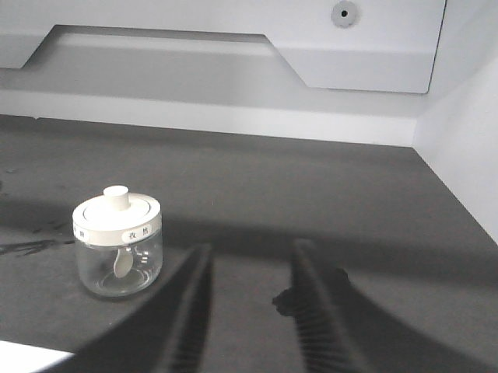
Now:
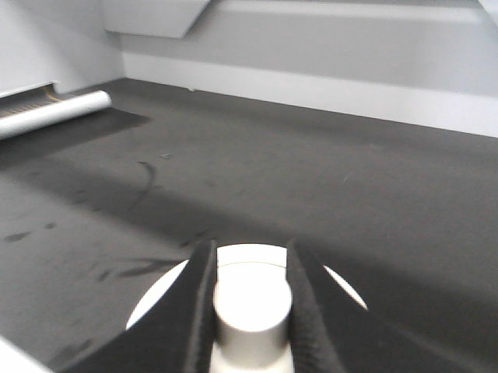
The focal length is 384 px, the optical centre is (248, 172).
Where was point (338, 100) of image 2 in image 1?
[178, 118]
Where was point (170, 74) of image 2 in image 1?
[11, 105]
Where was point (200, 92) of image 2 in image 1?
[45, 120]
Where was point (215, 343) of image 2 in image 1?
moved
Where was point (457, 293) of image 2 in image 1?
[257, 227]
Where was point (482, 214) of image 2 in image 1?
[281, 183]
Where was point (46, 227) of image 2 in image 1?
out of view
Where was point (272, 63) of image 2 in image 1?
[116, 89]
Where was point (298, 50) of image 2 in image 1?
[138, 76]
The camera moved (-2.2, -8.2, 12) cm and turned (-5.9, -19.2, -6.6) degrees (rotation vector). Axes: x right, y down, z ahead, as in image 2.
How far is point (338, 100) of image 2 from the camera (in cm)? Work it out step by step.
Same point in image 1: (178, 118)
Lens distortion: small
With the camera's turn undone = (178, 118) rotated by (5.9, 19.2, 6.6) degrees = (317, 76)
Shift in y = 76 - 100 = -24 px
Pixels from centre = 76 - 172 = -96 px
Depth = (focal length × move down - pixels from centre × move ahead) / shift = (384 × (-8.2) - (-96) × 12) / (-24) = (-3148.8 - (-1152)) / (-24) = -1996.8 / (-24) = 83.2 cm
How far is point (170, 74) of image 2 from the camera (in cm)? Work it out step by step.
Same point in image 1: (11, 105)
Lens distortion: small
With the camera's turn undone = (11, 105) rotated by (5.9, 19.2, 6.6) degrees = (169, 57)
Shift in y = 57 - 74 = -17 px
Pixels from centre = 57 - 172 = -115 px
Depth = (focal length × move down - pixels from centre × move ahead) / shift = (384 × (-8.2) - (-115) × 12) / (-17) = (-3148.8 - (-1380)) / (-17) = -1768.8 / (-17) = 104.0 cm
